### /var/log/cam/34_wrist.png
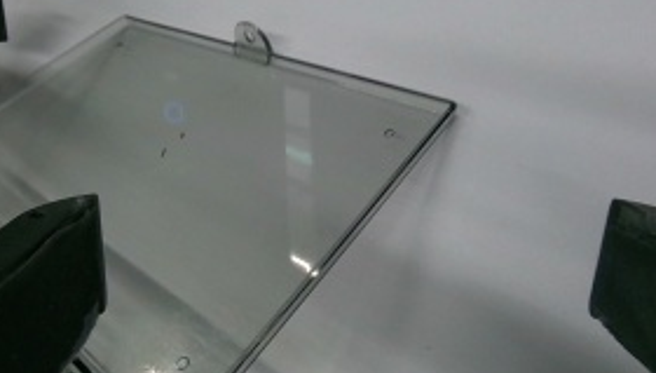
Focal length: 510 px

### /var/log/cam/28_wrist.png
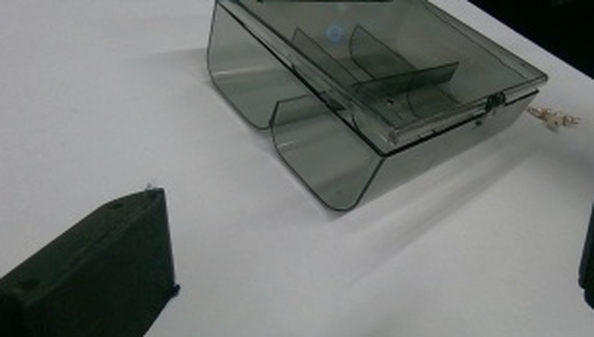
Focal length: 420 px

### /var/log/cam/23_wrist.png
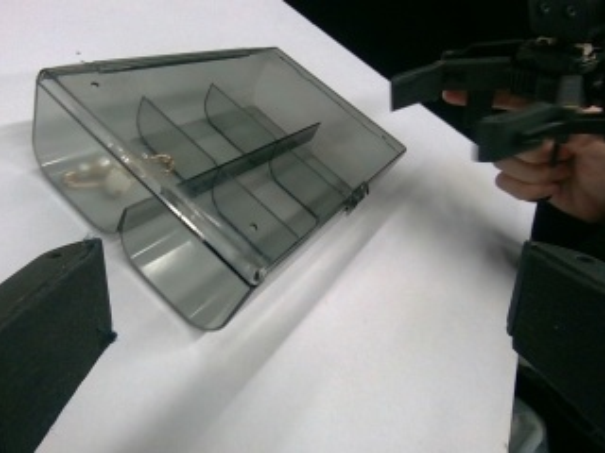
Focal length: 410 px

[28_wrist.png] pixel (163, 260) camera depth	9 centimeters
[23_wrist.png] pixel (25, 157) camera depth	19 centimeters
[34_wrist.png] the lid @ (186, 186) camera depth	19 centimeters
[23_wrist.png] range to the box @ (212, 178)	21 centimeters
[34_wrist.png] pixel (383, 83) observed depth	18 centimeters
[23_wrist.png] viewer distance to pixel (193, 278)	16 centimeters
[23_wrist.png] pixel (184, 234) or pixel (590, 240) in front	Pixel (184, 234)
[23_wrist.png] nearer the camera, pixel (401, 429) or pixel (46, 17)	Pixel (401, 429)
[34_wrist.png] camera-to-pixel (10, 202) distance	22 centimeters
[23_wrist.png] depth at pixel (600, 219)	32 centimeters
